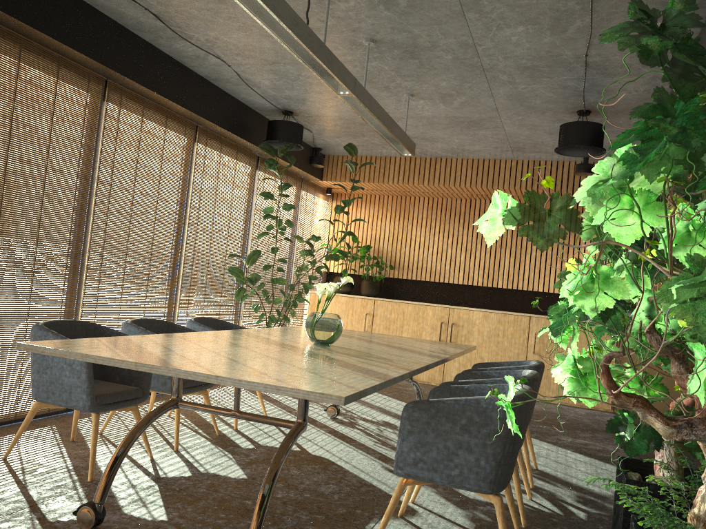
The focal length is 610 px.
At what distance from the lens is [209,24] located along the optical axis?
5204 mm

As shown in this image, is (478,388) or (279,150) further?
(279,150)

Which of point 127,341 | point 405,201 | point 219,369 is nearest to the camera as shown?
point 219,369

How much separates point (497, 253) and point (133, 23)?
260 inches

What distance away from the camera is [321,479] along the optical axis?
14.4 feet

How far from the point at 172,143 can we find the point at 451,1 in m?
3.51

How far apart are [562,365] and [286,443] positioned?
197 cm

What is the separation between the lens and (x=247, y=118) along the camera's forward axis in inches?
297

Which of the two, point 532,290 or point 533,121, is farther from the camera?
point 532,290

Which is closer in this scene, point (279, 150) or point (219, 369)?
point (219, 369)

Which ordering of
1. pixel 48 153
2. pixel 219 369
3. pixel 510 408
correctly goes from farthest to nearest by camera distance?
1. pixel 48 153
2. pixel 219 369
3. pixel 510 408

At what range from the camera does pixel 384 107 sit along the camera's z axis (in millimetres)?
7056

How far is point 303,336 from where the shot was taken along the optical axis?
17.2ft

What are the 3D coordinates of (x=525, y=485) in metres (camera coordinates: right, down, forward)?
(1.23, 1.59, 4.39)

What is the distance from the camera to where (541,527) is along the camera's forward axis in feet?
12.7

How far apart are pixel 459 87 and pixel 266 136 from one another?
8.48 feet

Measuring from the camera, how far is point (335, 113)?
7.51 m

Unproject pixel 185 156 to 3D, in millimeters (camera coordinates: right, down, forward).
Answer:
(-1875, -1205, 6829)

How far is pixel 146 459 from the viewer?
443 cm

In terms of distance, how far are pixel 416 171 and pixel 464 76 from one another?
3.59 metres

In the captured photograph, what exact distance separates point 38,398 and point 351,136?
5.62 metres

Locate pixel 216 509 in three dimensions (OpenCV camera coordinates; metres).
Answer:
(-0.81, 1.45, 3.62)

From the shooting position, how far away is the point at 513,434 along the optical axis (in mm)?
3092
